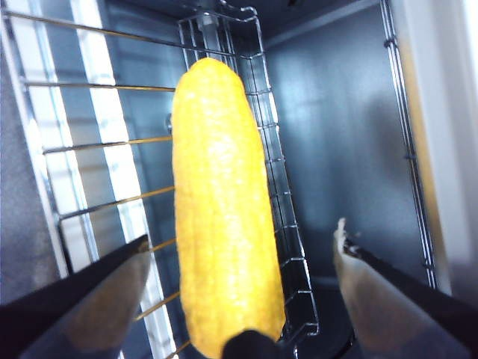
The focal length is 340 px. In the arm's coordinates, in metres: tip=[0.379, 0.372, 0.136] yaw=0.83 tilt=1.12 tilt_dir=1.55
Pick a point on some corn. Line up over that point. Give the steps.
Corn: pixel (224, 225)
Spot straight below the gripper: (244, 243)
Gap right in the picture ≈ -0.018 m
Gap up in the picture ≈ 0.005 m
Picture right, in the arm's axes = (cos(yaw), sin(yaw)) = (cos(0.83), sin(0.83)) = (0.675, 0.738)
Picture up, in the arm's axes = (-sin(yaw), cos(yaw)) = (-0.738, 0.675)
Move = gap right * picture right + gap up * picture up = -0.018 * (0.675, 0.738) + 0.005 * (-0.738, 0.675) = (-0.016, -0.010) m
Goal = tip + move = (0.379, 0.372) + (-0.016, -0.010) = (0.363, 0.362) m
Length of the move = sqrt((-0.016)^2 + (-0.010)^2) = 0.019 m
Lined up before the move (within 0.02 m)? 0.019 < 0.02, so yes
